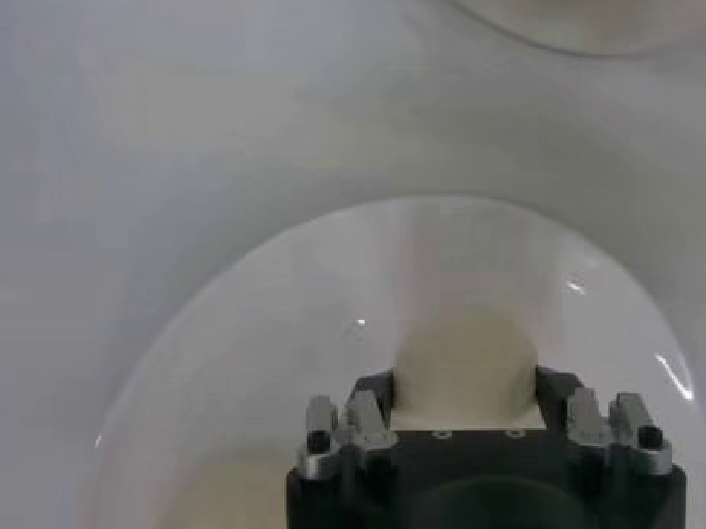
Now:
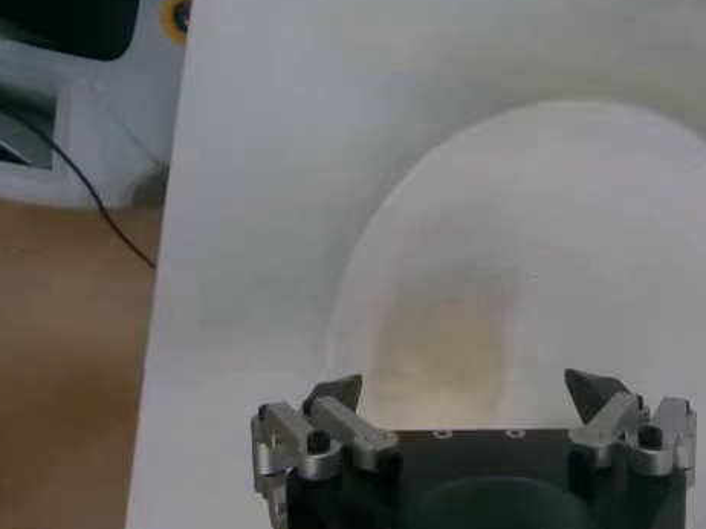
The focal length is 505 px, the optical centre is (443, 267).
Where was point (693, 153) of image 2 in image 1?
[569, 253]
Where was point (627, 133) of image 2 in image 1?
[486, 232]
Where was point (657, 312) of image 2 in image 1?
hidden
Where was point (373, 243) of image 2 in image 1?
[146, 387]
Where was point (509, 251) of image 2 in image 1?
[345, 376]
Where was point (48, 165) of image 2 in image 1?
out of view
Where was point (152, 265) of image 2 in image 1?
hidden
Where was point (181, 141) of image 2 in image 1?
out of view
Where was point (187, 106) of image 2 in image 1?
out of view
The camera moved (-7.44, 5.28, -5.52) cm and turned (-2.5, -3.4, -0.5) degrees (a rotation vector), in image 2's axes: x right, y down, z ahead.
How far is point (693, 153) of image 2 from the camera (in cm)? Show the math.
In image 1: (569, 253)
Lens distortion: small
Corrected for the turn = (569, 253) rotated by (2.5, 3.4, 0.5) degrees = (602, 232)
Shift in x = 602 - 693 = -91 px
Pixels from centre = 602 - 443 = 159 px
Depth = (focal length × move right - pixels from centre × move ahead) / shift = (505 × (-7.44) - 159 × (-5.52)) / (-91) = (-3757.2 - (-877.68)) / (-91) = -2879.52 / (-91) = 31.6 cm
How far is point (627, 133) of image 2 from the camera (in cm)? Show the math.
In image 1: (486, 232)
Lens distortion: small
Corrected for the turn = (486, 232) rotated by (2.5, 3.4, 0.5) degrees = (517, 210)
Shift in x = 517 - 627 = -110 px
Pixels from centre = 517 - 443 = 74 px
Depth = (focal length × move right - pixels from centre × move ahead) / shift = (505 × (-7.44) - 74 × (-5.52)) / (-110) = (-3757.2 - (-408.48)) / (-110) = -3348.72 / (-110) = 30.4 cm
